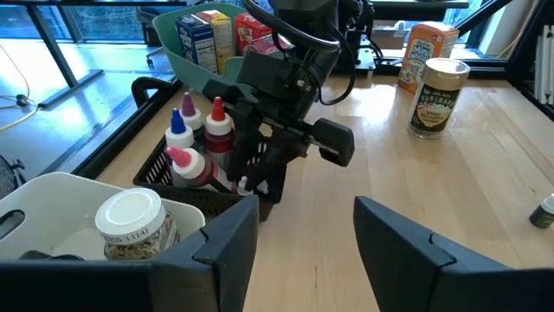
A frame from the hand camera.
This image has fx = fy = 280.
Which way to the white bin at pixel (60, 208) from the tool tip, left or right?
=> Left.
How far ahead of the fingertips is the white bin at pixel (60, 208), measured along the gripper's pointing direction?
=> About 0.160 metres.
